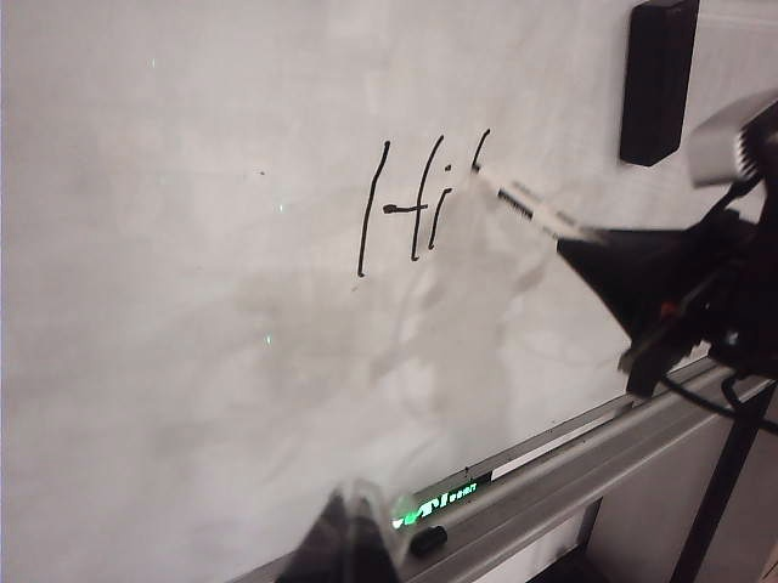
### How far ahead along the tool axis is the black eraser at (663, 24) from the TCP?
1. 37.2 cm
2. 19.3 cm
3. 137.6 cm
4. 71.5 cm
1

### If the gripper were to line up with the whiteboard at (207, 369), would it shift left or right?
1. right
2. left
2

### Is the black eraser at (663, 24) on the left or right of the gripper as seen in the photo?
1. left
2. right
2

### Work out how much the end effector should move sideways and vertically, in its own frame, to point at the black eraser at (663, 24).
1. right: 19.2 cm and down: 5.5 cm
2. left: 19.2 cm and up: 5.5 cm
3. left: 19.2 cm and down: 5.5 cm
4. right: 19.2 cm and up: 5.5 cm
4

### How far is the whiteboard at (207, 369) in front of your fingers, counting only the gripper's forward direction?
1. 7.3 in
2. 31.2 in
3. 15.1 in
1

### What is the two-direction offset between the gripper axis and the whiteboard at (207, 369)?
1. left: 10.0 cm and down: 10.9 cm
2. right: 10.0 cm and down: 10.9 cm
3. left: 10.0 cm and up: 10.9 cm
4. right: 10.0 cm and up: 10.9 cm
1

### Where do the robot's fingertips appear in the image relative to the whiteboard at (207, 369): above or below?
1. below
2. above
1

